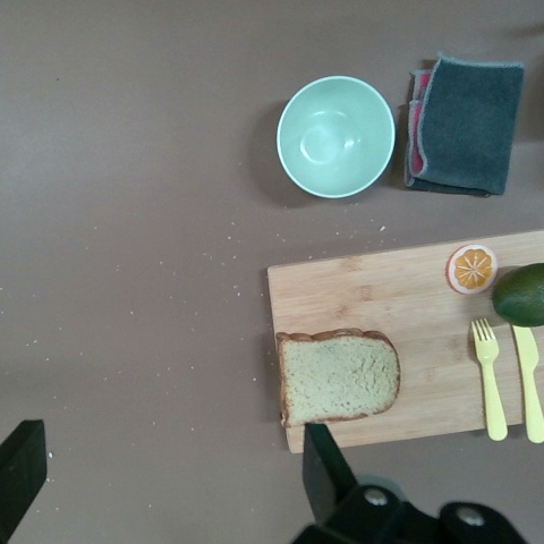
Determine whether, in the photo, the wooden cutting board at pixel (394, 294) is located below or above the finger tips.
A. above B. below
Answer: A
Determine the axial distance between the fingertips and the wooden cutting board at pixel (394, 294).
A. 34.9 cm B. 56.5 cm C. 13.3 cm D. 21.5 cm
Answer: A
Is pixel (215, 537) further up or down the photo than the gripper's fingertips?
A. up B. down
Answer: B
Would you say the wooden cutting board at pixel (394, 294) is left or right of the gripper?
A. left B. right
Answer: B
